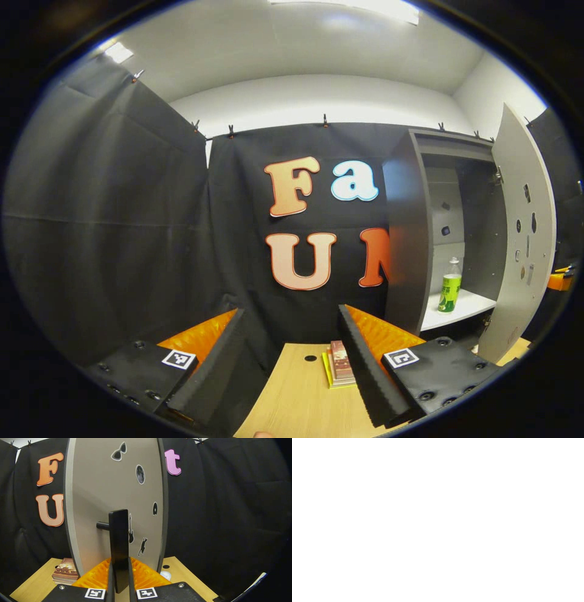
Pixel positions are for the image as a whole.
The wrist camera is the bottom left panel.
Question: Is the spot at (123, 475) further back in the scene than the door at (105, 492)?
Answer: yes

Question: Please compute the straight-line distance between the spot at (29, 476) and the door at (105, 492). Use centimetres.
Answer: 116.5 cm

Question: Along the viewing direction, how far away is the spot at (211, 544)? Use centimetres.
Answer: 99.6 cm

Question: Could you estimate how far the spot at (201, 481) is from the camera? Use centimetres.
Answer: 98.2 cm

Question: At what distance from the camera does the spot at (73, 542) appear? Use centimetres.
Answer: 10.4 cm

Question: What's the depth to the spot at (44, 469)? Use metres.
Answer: 0.623 m

